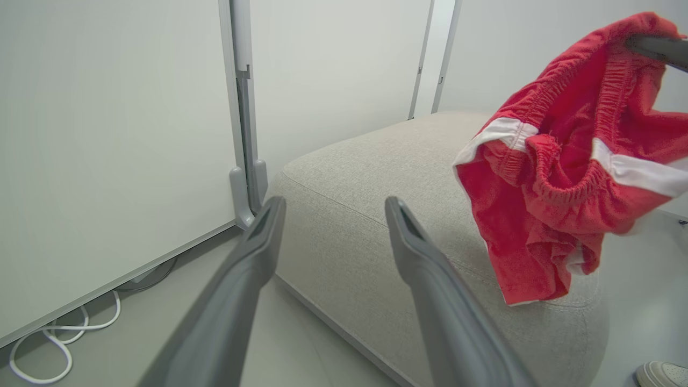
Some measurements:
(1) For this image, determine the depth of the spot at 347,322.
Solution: 43.8 cm
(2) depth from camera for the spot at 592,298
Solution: 27.3 cm
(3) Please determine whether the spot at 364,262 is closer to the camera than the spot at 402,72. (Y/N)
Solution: Y
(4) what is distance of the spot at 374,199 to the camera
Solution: 39.8 cm
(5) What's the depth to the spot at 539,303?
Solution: 26.7 cm
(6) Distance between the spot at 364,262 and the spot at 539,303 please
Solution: 20.6 cm
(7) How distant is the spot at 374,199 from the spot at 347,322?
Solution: 21.6 cm
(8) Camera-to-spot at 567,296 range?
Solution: 27.0 cm
